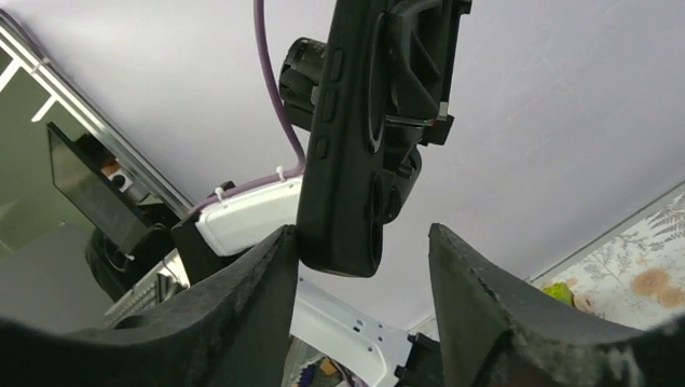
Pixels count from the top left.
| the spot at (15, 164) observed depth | 109.4 inches |
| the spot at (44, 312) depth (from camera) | 82.7 inches |
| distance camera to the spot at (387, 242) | 33.2 inches |
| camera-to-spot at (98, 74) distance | 32.1 inches |
